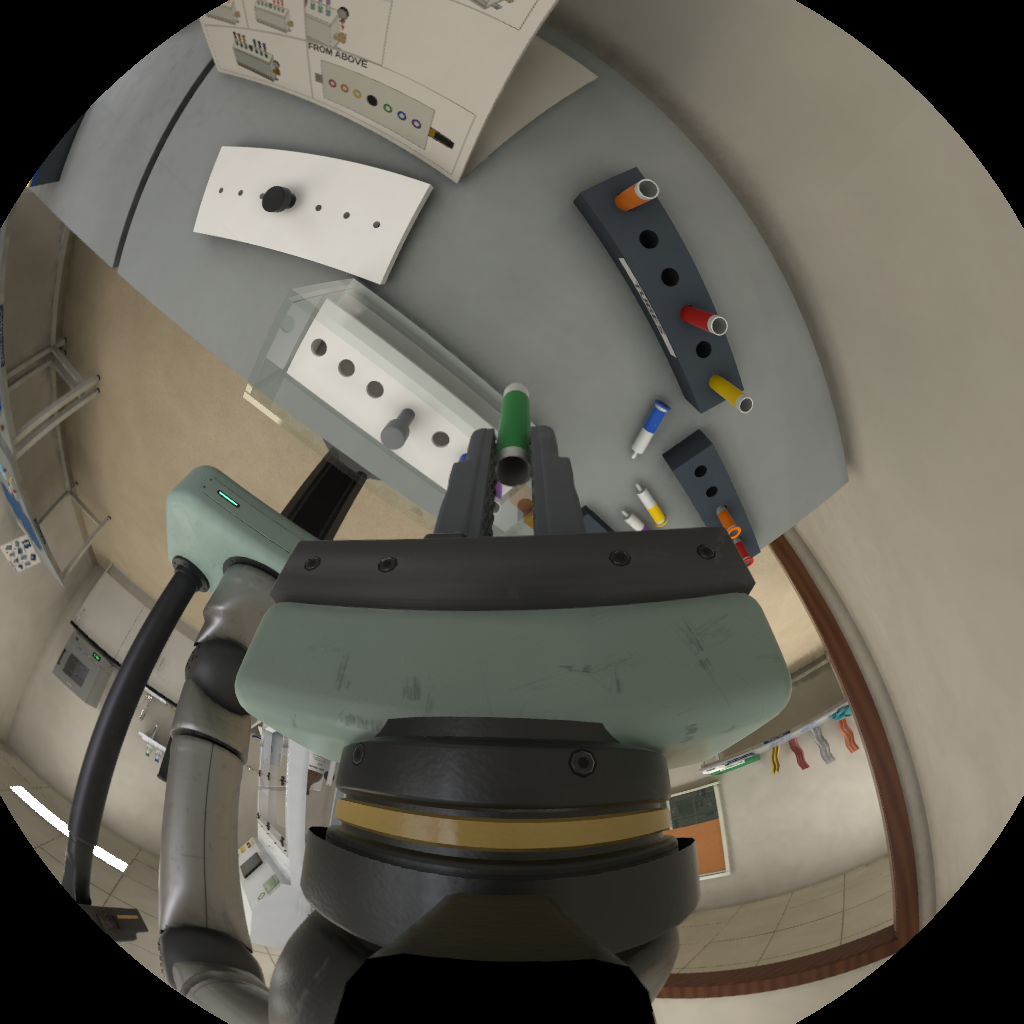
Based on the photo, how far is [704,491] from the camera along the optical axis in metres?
0.40

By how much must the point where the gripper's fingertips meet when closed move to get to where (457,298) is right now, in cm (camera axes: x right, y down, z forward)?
(-5.5, -18.2, 14.3)

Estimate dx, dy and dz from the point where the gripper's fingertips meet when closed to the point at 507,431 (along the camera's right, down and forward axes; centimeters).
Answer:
(-0.3, -0.6, -0.5)

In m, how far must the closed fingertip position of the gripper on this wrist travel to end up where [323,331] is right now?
0.23

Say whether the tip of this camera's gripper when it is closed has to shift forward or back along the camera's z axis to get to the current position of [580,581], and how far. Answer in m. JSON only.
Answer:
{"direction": "back", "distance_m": 0.093}

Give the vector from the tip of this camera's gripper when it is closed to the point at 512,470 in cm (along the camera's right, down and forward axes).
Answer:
(-0.1, 1.2, -0.3)

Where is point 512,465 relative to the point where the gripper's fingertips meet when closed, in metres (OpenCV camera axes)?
(-0.001, 0.009, 0.000)

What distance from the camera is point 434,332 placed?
32.6 centimetres

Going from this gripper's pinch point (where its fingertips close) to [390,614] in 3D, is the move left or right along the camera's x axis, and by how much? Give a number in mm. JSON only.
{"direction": "left", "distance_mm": 24}

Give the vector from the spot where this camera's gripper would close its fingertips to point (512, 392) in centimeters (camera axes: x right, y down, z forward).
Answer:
(-0.1, -3.9, 3.6)

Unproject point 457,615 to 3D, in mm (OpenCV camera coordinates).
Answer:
(-10, 19, 63)

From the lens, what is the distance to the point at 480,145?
0.20m

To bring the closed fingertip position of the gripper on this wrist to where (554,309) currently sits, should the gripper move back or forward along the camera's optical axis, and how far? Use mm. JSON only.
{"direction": "forward", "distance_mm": 150}

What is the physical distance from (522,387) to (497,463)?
88 millimetres

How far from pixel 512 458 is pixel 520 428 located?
15 millimetres

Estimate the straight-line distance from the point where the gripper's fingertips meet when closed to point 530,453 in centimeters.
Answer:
1.6

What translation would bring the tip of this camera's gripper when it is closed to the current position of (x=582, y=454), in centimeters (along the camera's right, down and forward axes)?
(8.4, -3.9, 25.6)

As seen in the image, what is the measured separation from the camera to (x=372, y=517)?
153.2cm

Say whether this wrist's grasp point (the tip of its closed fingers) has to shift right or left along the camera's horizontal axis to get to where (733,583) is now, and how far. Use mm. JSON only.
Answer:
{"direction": "right", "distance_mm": 45}
